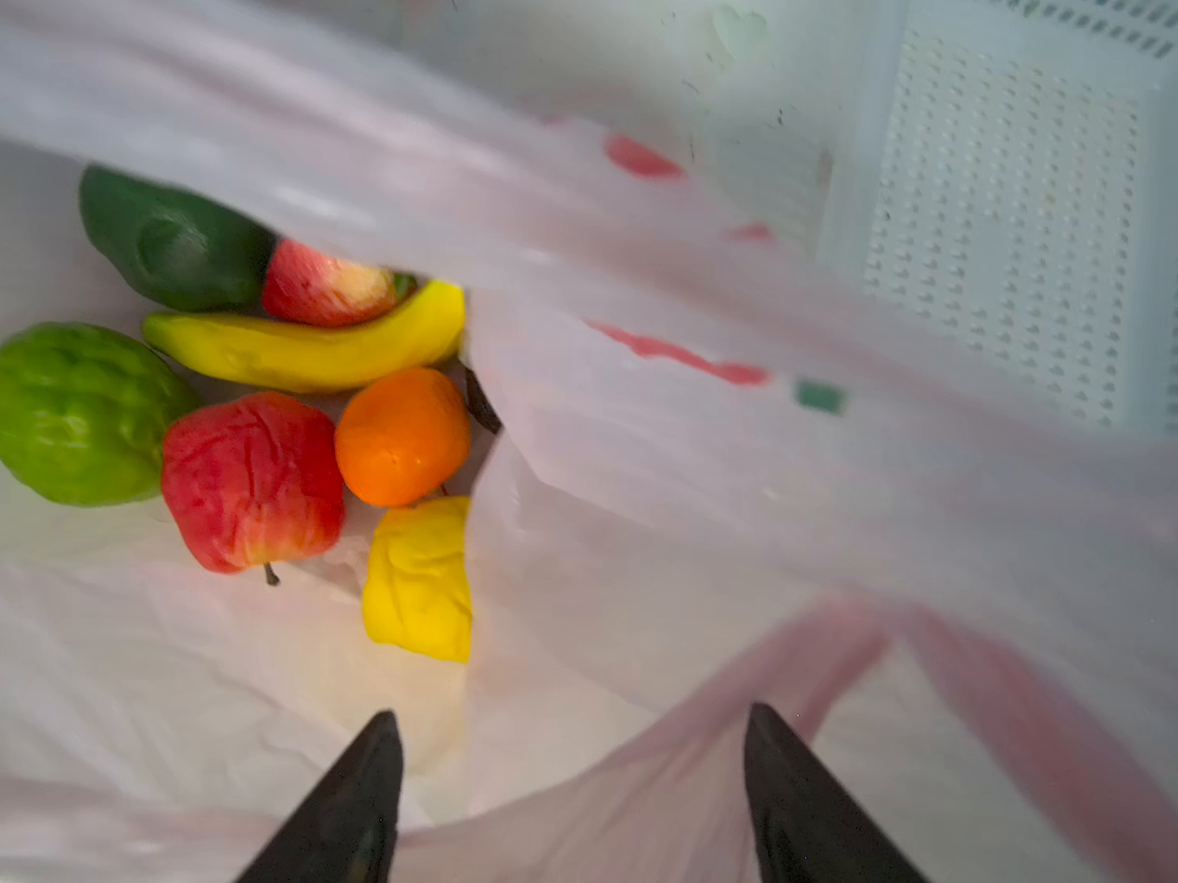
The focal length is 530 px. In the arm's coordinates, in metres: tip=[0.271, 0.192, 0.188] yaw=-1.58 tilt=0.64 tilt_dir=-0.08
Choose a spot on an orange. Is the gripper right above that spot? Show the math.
Orange: pixel (403, 427)
Spot straight below the gripper: (543, 598)
Gap right in the picture ≈ -0.058 m
Gap up in the picture ≈ 0.069 m
Picture right, in the arm's axes = (cos(yaw), sin(yaw)) = (cos(-1.58), sin(-1.58)) = (-0.009, -1.000)
Picture up, in the arm's axes = (-sin(yaw), cos(yaw)) = (1.000, -0.009)
Move = gap right · picture right + gap up · picture up = -0.058 · (-0.009, -1.000) + 0.069 · (1.000, -0.009) = (0.070, 0.057) m
Goal = tip + move = (0.271, 0.192) + (0.070, 0.057) = (0.341, 0.249) m
Length of the move = √(0.070² + 0.057²) = 0.090 m
Lined up (within 0.02 m)? 0.090 ≥ 0.02, so no
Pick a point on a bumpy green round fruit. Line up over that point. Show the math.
Bumpy green round fruit: pixel (81, 401)
Spot straight below the gripper: (543, 598)
Gap right in the picture ≈ -0.174 m
Gap up in the picture ≈ 0.075 m
Picture right, in the arm's axes = (cos(yaw), sin(yaw)) = (cos(-1.58), sin(-1.58)) = (-0.009, -1.000)
Picture up, in the arm's axes = (-sin(yaw), cos(yaw)) = (1.000, -0.009)
Move = gap right · picture right + gap up · picture up = -0.174 · (-0.009, -1.000) + 0.075 · (1.000, -0.009) = (0.077, 0.173) m
Goal = tip + move = (0.271, 0.192) + (0.077, 0.173) = (0.348, 0.365) m
Length of the move = √(0.077² + 0.173²) = 0.189 m
Lined up already (within 0.02 m)? 0.189 ≥ 0.02, so no
